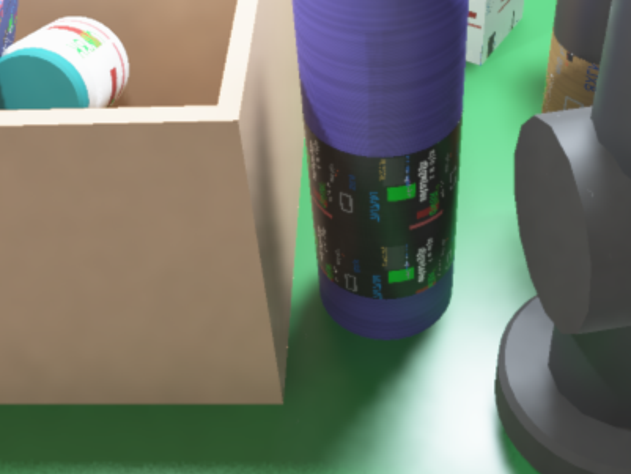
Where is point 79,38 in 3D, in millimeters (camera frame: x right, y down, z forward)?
(-144, -121, 549)

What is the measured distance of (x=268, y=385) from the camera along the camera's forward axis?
1.771 ft

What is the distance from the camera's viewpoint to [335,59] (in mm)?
429

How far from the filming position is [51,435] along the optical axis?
1.803 feet

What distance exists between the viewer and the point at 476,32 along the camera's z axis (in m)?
0.744

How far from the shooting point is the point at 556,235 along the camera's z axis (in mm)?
410

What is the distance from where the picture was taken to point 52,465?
536mm

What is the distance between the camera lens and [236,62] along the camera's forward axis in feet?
1.382

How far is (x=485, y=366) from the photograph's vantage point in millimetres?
562

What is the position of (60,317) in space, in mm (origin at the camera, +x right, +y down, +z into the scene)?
(-138, 43, 501)

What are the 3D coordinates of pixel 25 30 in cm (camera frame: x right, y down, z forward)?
(-21.3, -15.2, 66.3)

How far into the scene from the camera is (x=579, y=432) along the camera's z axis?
48.9 centimetres
